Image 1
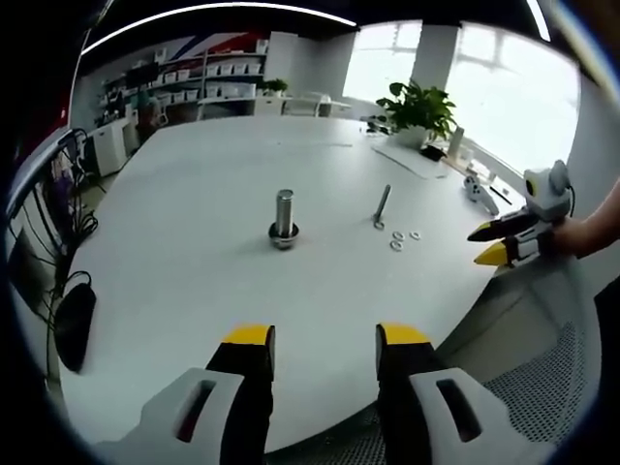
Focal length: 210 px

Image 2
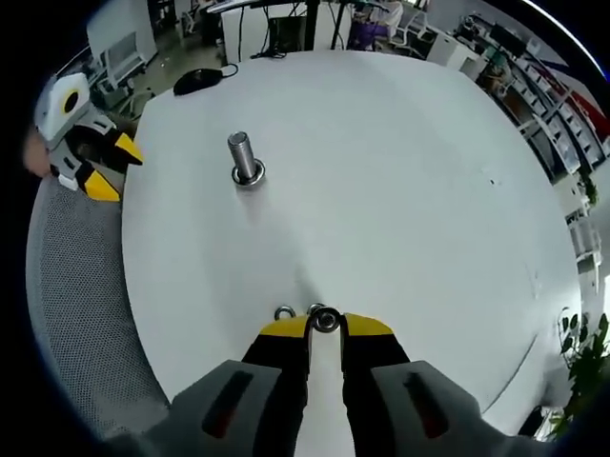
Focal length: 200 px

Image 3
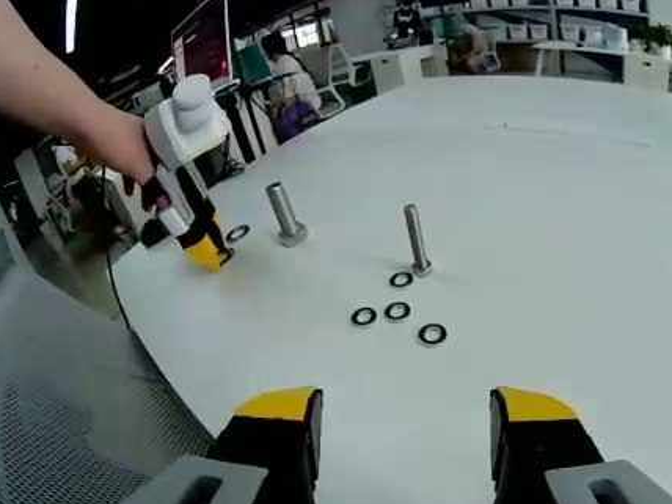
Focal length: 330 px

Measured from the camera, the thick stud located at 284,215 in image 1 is 218 mm away.
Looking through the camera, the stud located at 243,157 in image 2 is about 169 mm away.
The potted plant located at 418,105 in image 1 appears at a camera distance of 755 mm.
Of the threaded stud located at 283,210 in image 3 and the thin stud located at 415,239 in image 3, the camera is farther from the threaded stud.
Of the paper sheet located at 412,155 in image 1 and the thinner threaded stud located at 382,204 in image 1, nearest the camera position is the thinner threaded stud.
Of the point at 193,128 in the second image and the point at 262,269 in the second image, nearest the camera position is the point at 262,269 in the second image.
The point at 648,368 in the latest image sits 125 mm from the camera.
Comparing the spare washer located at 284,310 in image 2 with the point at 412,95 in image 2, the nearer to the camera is the spare washer located at 284,310 in image 2.
